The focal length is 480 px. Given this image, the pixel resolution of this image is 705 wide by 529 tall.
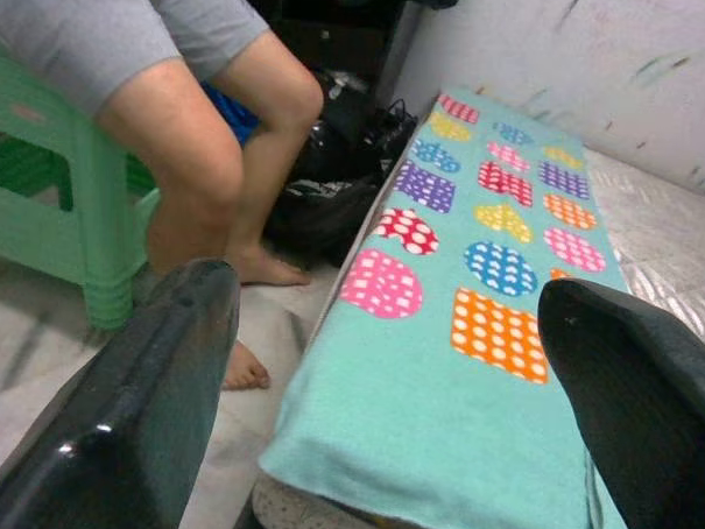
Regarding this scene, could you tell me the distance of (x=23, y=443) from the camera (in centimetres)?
5.7

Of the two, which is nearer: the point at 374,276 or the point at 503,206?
the point at 374,276

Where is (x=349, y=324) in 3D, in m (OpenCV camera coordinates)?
(-0.004, 0.072, 0.565)

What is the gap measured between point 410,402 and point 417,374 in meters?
0.042

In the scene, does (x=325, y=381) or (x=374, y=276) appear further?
(x=374, y=276)

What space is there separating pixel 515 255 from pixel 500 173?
32.2 cm

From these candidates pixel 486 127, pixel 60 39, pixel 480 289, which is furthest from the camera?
pixel 486 127

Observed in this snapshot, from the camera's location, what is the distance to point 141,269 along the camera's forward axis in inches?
42.95

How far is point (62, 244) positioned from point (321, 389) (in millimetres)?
660

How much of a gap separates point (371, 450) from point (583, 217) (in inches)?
31.74

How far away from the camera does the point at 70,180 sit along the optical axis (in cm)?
83.4

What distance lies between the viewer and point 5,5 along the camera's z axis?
564mm

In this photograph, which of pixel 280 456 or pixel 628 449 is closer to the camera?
pixel 628 449

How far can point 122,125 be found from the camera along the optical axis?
60.9cm

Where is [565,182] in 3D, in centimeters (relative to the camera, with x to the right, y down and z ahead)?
(52.3, -20.1, 115.3)

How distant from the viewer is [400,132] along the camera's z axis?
1.205 m

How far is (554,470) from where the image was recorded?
0.487 meters

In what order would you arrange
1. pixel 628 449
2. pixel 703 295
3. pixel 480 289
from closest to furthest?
1. pixel 628 449
2. pixel 480 289
3. pixel 703 295

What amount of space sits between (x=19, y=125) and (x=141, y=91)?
13.41 inches

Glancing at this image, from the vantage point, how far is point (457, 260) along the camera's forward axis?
2.444 feet

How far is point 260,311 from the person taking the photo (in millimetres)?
1094

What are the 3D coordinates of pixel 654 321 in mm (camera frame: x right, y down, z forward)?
(47, 9, 73)

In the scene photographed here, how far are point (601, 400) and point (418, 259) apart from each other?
635 millimetres
